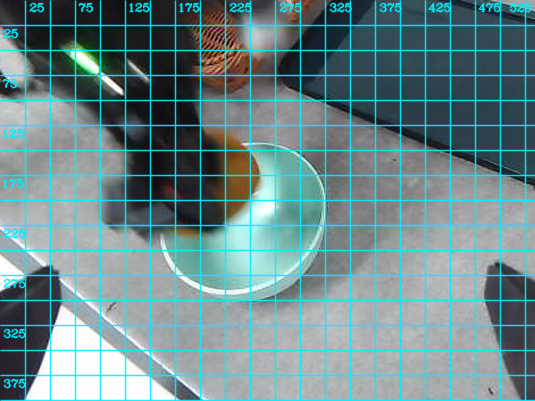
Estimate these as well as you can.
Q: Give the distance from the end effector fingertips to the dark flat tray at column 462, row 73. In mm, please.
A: 412 millimeters
